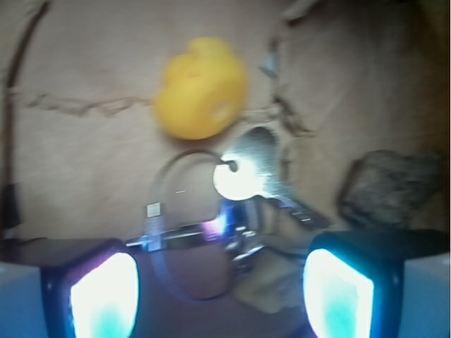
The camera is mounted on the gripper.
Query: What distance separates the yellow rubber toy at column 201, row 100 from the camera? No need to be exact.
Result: 3 in
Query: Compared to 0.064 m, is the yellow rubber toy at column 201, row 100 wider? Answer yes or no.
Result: no
